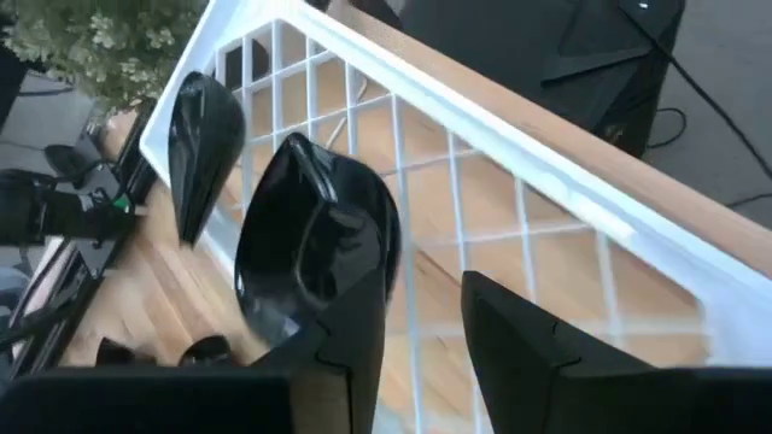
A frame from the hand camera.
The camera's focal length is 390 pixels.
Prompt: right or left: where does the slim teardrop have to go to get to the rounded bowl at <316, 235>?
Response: right

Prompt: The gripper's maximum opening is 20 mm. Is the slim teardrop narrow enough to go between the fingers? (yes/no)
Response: no

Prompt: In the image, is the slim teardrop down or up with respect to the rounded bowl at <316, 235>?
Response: up

